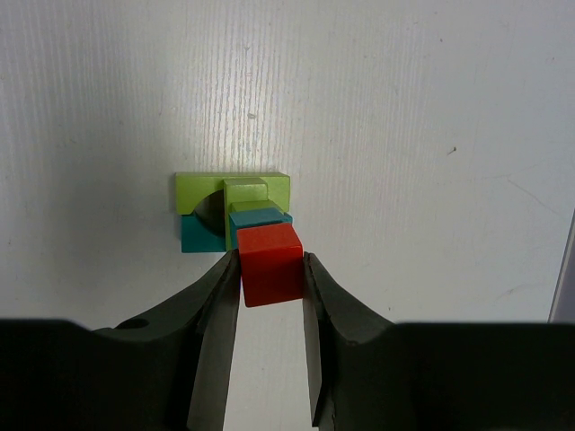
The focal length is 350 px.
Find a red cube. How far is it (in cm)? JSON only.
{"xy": [270, 249], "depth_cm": 13.8}
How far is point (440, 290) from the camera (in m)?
0.335
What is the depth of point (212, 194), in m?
0.234
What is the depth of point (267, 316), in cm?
28.7
